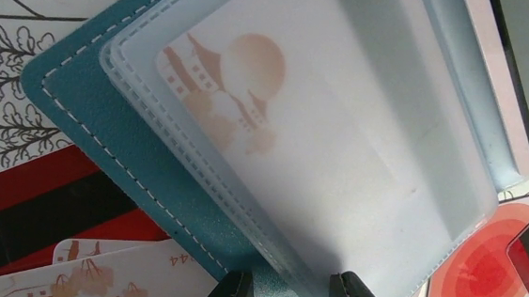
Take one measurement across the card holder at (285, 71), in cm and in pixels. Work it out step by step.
Actual size ≈ 6.3 cm
Edges: (218, 204), (439, 12)
Apparent size = √((439 − 218)² + (204 − 12)²) = 293 px
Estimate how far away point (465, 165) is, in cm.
10.4
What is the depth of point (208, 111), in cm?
7.4
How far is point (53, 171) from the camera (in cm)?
7.8
